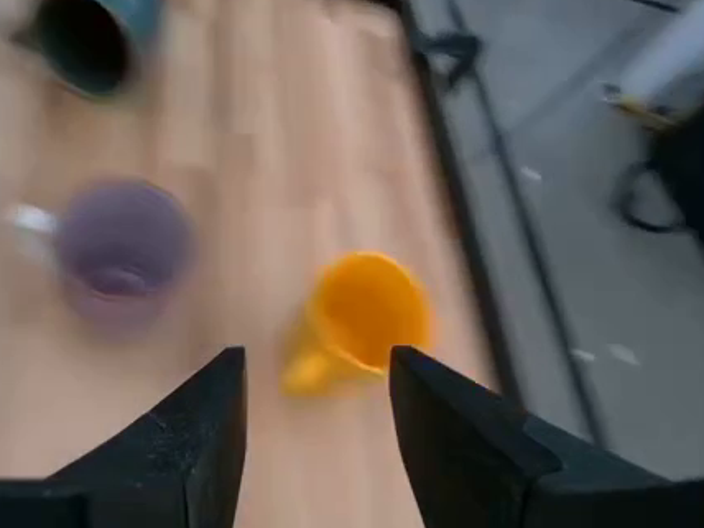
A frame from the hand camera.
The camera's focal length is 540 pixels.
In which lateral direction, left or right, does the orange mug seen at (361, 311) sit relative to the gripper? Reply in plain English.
Measured against the claw, the orange mug seen at (361, 311) lies right.
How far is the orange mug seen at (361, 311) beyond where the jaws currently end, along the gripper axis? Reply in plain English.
Depth-wise, along the approach, the orange mug seen at (361, 311) lies in front of the fingers by 10.9in.
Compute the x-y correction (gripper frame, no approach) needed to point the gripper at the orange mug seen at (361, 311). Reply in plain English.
Aligning the claw with the orange mug seen at (361, 311) in the gripper's own frame takes 2.2in right and 4.4in down.
